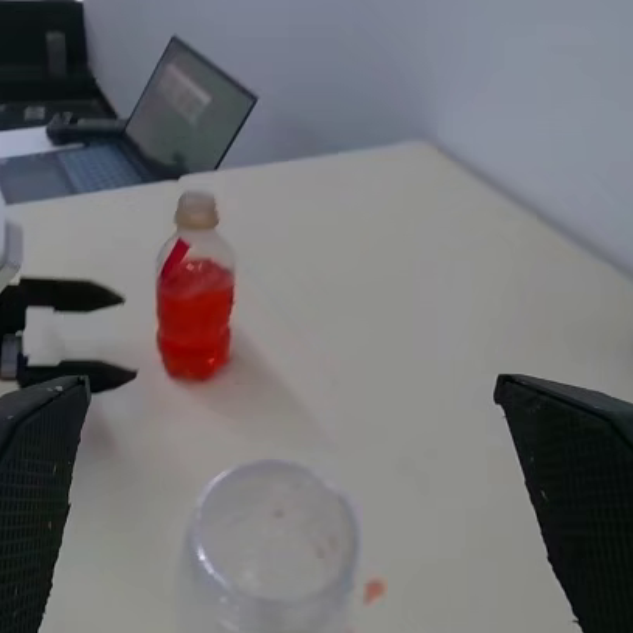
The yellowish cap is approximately three centimetres in width.
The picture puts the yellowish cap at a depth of forty-two centimetres.
